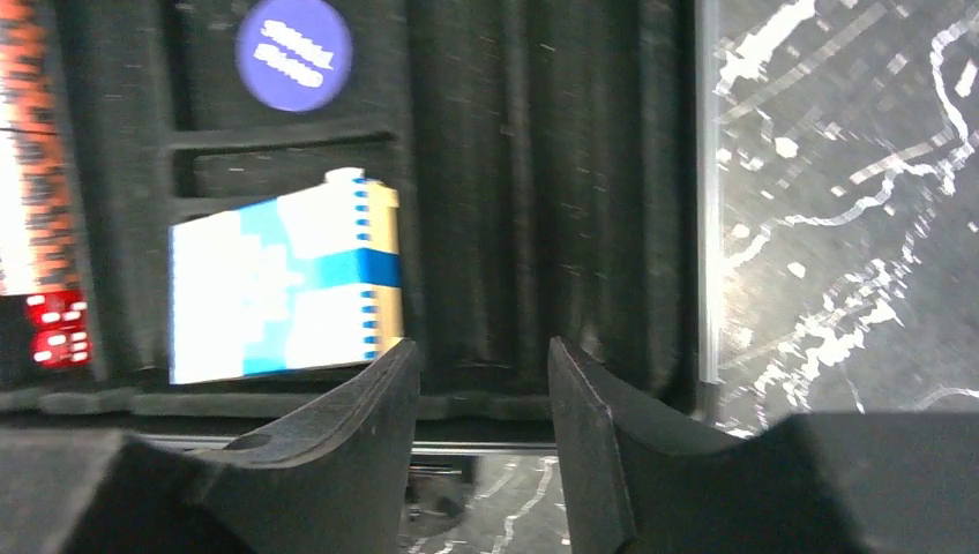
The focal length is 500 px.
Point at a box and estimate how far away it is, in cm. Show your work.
Pixel: (286, 279)
Endpoints: (171, 287), (397, 261)
Apparent span = sqrt((397 - 171)**2 + (287 - 261)**2) = 227 px
Physical span ~ 9.2 cm
Depth = focal length * physical span / apparent span = 500 * 9.2 / 227 = 20.3 cm
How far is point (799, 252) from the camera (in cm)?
20.0
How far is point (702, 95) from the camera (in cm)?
15.3
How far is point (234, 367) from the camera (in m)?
0.194
